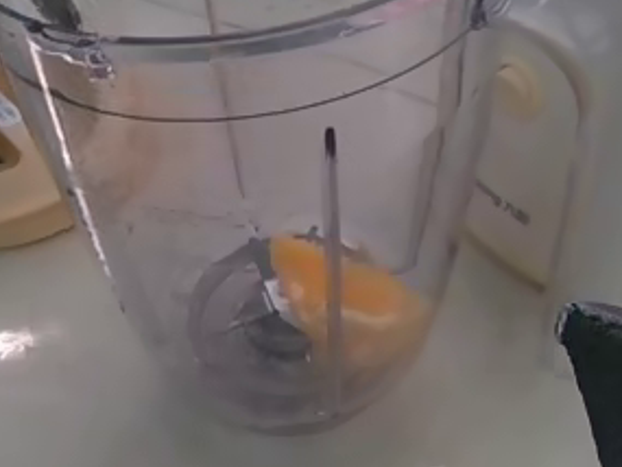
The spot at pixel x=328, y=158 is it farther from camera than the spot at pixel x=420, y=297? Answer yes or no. no
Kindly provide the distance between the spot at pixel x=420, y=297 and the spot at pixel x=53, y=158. It comes to 4.8 in.
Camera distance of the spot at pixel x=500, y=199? Estimated at 12.1 in.
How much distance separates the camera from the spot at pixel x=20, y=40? It's 6.6 in away.
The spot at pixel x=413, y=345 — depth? Somewhere near 11.7 in.
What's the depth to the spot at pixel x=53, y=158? Somewhere near 8.5 in.
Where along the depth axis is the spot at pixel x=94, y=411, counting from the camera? Somewhere near 12.2 in.
